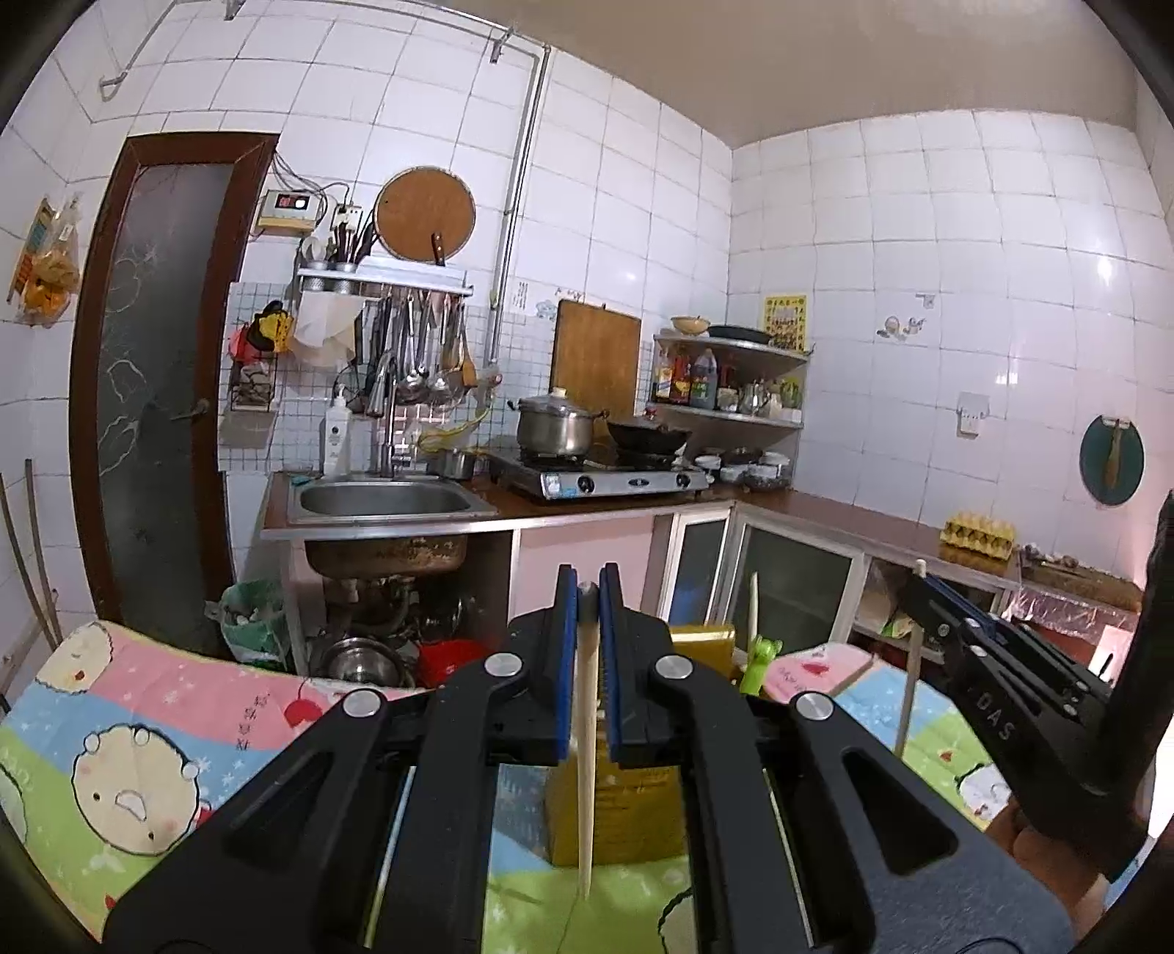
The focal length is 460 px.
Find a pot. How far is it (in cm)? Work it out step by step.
Pixel: (637, 435)
Edge pixels: (608, 428), (683, 443)
Size in pixels = √((683 - 608)² + (443 - 428)²) = 76 px
True size ≈ 27.5 cm
Distance = focal length · true size / size in pixels = 460 · 27.5 / 76 = 166.4 cm
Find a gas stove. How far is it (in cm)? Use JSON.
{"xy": [596, 475], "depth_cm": 133.7}
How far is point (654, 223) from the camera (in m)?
1.926
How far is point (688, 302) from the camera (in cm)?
214.4
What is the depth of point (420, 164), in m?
1.258
